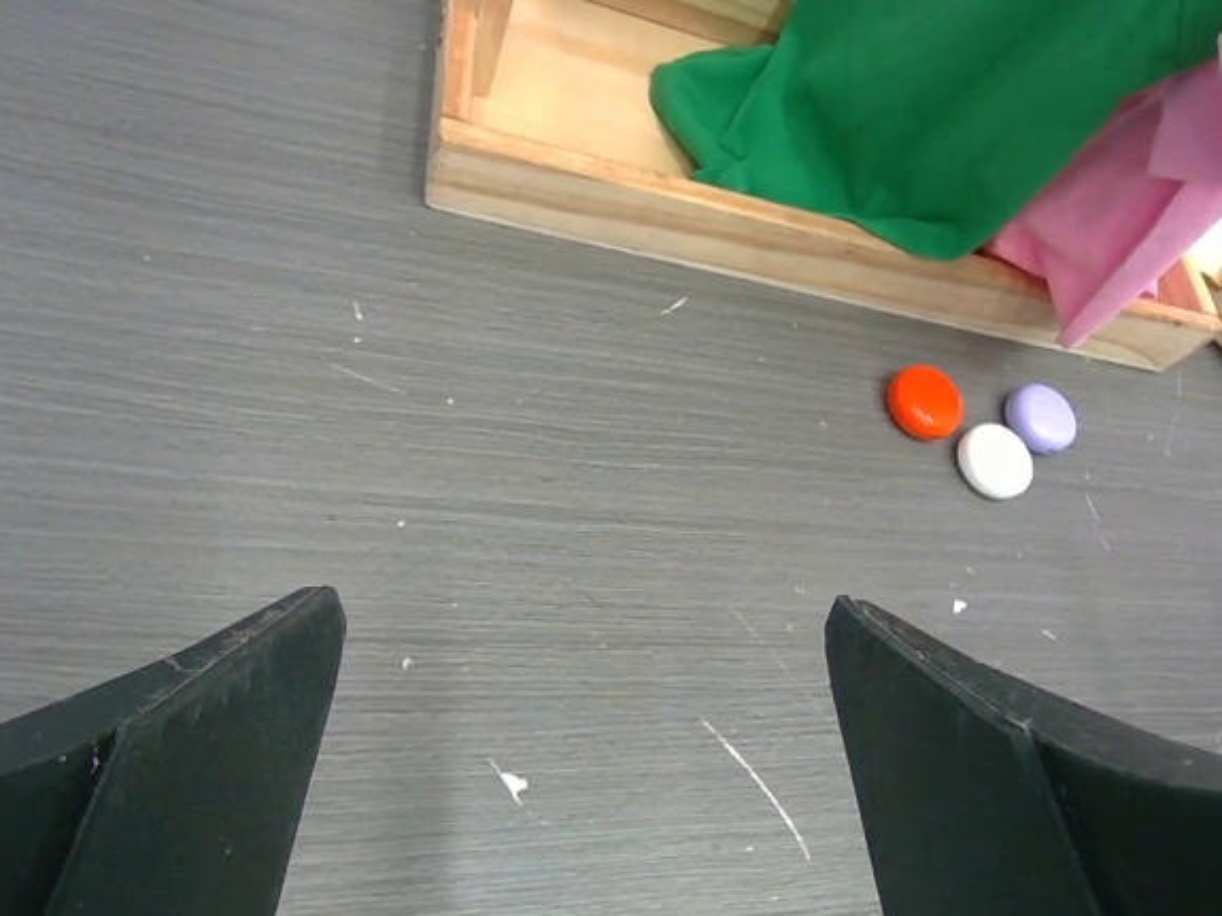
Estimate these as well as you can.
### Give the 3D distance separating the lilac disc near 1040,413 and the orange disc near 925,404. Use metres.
Best guess: 0.09 m.

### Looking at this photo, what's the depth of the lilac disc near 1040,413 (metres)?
Depth: 0.54 m.

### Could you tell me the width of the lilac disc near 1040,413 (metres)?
Around 0.05 m, I'd say.

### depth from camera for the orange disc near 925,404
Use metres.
0.51 m, roughly.

